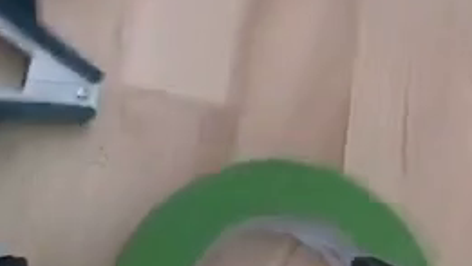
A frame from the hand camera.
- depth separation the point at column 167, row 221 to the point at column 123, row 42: 3.5 centimeters
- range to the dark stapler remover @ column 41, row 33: 19.1 centimeters
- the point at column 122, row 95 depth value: 21.7 centimeters
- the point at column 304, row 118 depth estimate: 24.1 centimeters
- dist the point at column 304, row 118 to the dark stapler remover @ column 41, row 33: 10.7 centimeters
